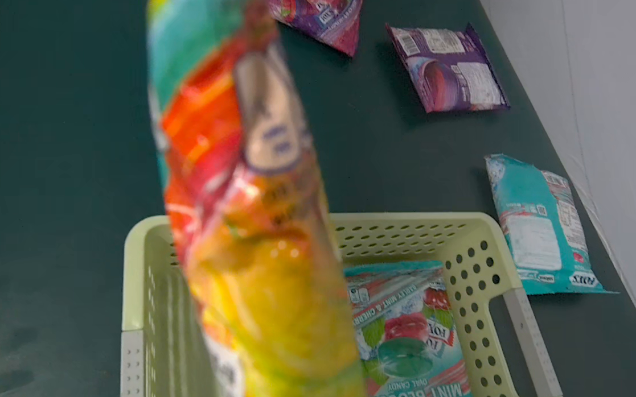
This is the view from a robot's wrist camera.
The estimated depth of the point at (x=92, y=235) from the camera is 304 mm.
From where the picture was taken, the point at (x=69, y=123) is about 343 mm away.
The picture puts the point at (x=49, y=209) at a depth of 301 mm.
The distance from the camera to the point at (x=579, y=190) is 585 mm.
